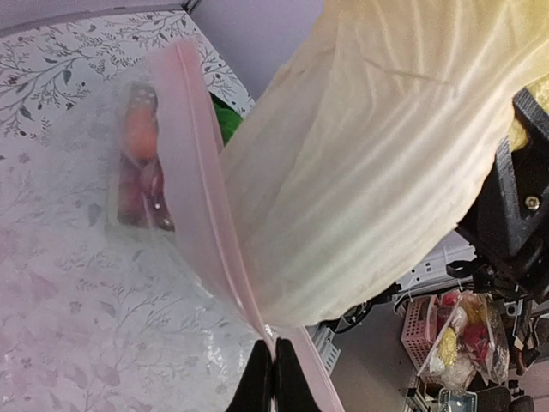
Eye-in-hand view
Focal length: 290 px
Query: what depth is the surface at (398, 354) at
Result: 702 mm
Query: Need to know the nearer one: the surface at (522, 209) or the surface at (136, 97).
Result: The surface at (522, 209)
Query: What distance is the surface at (99, 149) from the camera at?
Result: 363 mm
Query: The surface at (435, 333) — depth?
Result: 670 mm
